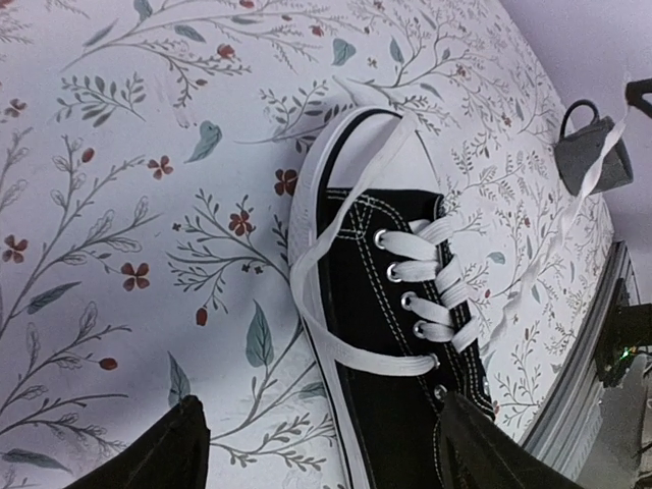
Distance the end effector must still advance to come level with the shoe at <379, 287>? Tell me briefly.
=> 7.3 cm ahead.
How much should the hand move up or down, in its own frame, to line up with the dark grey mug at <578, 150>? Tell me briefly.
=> Shift 4.1 cm up to line up.
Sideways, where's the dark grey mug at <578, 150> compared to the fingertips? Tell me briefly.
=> It comes to 31.4 cm to the right.
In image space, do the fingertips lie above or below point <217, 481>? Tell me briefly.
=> In the picture, the fingertips are above point <217, 481>.
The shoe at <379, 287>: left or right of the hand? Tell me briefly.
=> Right.
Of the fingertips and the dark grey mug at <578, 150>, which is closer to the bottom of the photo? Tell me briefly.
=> The fingertips are closer to the bottom edge than the dark grey mug at <578, 150>.
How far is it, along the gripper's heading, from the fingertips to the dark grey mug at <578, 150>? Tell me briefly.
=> 29.4 cm in the pointing direction.
